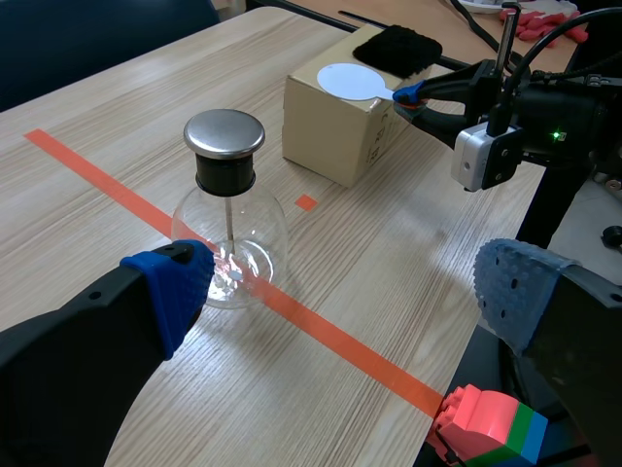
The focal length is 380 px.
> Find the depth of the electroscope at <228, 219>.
10.7 inches
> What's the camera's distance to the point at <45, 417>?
2.5 inches
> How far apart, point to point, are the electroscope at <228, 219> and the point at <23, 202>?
10.1 inches
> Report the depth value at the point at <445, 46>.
27.7 inches
